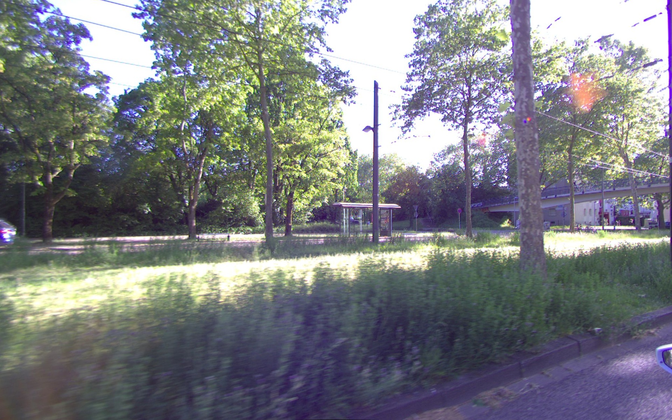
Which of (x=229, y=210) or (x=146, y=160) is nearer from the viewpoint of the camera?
(x=146, y=160)

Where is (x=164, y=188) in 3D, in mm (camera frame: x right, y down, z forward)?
(-13466, -1829, 26665)

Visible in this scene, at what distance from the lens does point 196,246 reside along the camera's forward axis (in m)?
12.0

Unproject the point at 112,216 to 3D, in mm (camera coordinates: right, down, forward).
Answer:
(-17142, 305, 26112)

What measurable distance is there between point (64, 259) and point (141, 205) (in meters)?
18.0

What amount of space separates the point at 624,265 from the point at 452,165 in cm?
5201

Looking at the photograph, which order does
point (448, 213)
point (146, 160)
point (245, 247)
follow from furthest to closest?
point (448, 213) → point (146, 160) → point (245, 247)

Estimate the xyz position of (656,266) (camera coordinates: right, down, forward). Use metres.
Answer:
(6.77, 1.11, 7.33)

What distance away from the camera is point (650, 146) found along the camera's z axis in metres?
51.8

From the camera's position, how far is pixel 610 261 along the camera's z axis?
8.98m

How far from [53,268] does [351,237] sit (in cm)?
1091

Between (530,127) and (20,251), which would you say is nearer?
(530,127)

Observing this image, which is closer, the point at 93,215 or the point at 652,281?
the point at 652,281

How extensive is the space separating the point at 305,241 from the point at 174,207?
61.0 ft

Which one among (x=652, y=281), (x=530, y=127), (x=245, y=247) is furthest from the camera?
(x=245, y=247)

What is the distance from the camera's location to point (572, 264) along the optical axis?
25.2 ft

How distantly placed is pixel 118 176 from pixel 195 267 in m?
21.6

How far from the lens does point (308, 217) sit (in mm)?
38557

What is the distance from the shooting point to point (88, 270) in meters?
8.40

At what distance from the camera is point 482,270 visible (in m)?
4.61

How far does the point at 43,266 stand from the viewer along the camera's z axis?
28.5 feet

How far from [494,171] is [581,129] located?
27689 mm

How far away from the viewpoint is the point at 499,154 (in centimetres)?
5979
